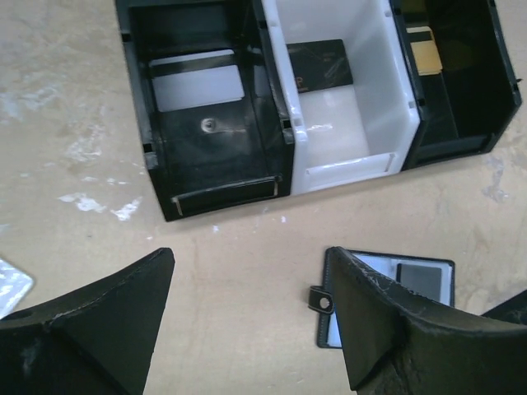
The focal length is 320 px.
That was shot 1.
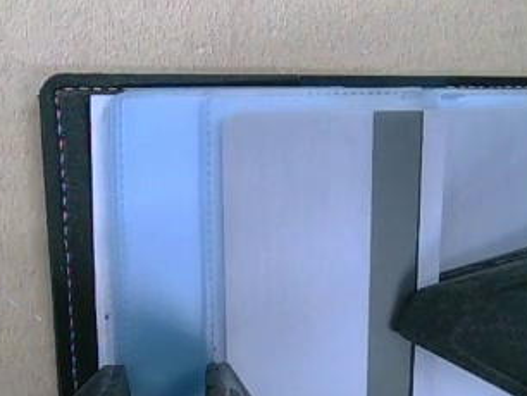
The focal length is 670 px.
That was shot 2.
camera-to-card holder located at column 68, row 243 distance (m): 0.137
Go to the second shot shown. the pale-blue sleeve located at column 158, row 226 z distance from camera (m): 0.143
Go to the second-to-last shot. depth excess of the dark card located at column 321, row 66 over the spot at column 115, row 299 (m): 0.269
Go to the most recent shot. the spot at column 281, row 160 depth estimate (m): 0.150
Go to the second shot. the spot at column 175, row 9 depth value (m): 0.151
